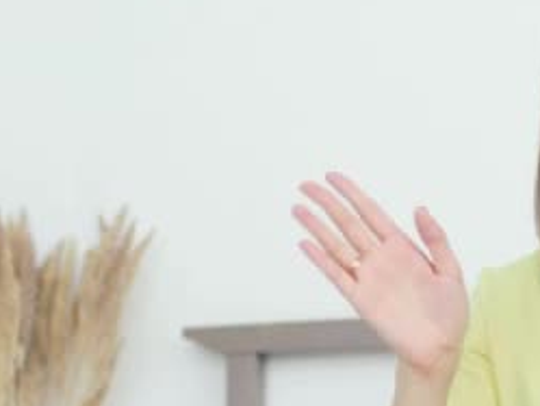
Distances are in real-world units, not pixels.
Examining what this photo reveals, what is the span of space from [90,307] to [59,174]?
0.23m

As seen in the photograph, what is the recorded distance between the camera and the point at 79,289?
241cm

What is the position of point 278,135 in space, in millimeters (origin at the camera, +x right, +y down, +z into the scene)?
(12, -93, 2413)

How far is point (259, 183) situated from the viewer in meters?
2.42

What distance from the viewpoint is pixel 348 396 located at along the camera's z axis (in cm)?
233

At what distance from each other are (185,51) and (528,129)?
517mm

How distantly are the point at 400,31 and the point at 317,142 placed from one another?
189 mm

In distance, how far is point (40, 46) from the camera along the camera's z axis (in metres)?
2.57

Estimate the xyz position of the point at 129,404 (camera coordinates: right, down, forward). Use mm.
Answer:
(-198, 284, 2453)

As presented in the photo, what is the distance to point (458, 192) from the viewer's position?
2299 millimetres

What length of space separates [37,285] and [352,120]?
0.50 meters

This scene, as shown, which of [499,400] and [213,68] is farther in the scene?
[213,68]

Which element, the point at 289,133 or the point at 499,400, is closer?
the point at 499,400

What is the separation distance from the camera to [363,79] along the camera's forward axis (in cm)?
238

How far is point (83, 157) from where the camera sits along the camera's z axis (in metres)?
2.52

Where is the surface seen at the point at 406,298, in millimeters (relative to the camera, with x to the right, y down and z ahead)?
(105, 73, 1325)

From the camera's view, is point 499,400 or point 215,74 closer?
point 499,400

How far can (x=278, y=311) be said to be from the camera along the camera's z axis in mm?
2379

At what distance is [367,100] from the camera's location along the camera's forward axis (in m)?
2.37

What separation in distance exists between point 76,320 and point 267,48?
1.51 feet

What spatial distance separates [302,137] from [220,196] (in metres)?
0.15
